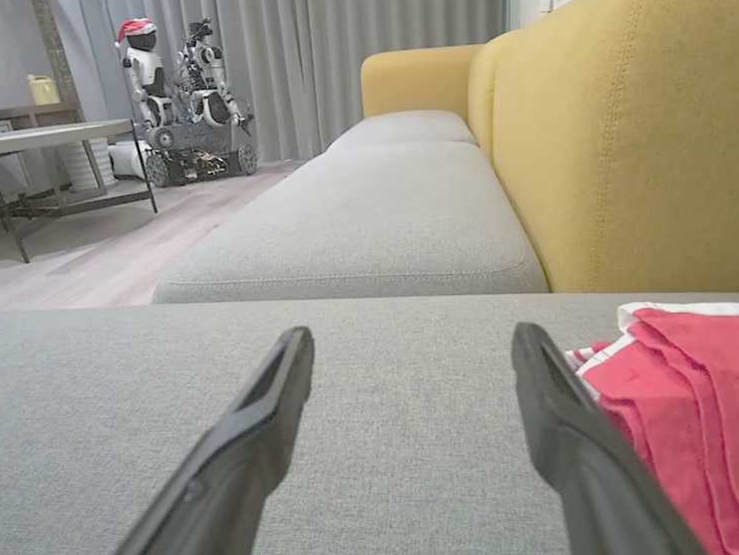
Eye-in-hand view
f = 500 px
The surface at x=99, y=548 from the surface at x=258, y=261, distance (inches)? 19.3 in
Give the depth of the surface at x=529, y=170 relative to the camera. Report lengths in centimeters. 84.7 cm
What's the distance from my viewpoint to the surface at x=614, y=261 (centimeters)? 55.2 cm
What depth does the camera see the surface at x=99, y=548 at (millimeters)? 234 mm
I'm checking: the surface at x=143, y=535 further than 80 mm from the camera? nope
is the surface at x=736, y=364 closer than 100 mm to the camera nope
